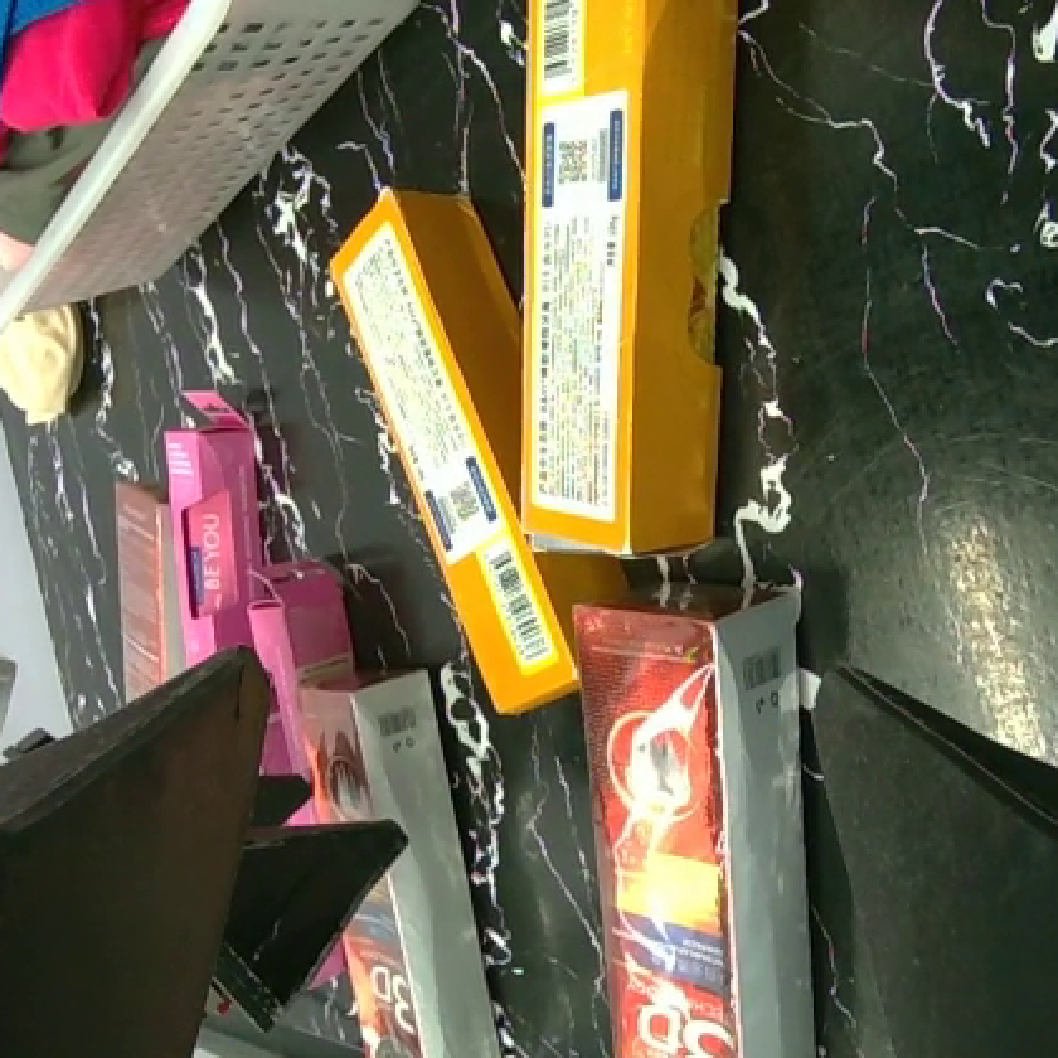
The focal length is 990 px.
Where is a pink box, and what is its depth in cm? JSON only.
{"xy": [210, 457], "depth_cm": 51.1}
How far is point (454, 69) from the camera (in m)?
0.372
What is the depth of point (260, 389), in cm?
51.3
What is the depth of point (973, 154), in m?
0.245
